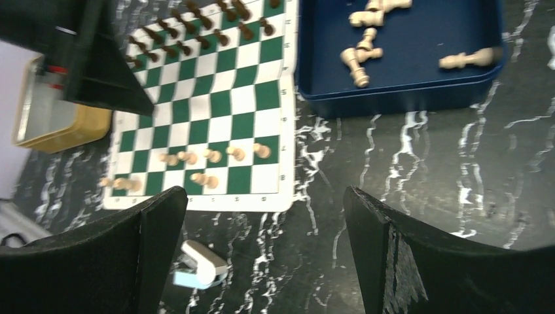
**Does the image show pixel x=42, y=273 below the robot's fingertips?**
yes

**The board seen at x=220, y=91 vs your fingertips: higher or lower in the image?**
higher

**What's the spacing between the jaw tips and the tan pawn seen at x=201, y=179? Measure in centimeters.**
around 22.1 cm

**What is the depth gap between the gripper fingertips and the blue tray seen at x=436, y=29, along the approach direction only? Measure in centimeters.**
around 22.5 cm

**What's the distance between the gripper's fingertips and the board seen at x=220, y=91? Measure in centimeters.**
around 30.0 cm

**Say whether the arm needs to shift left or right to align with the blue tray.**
right

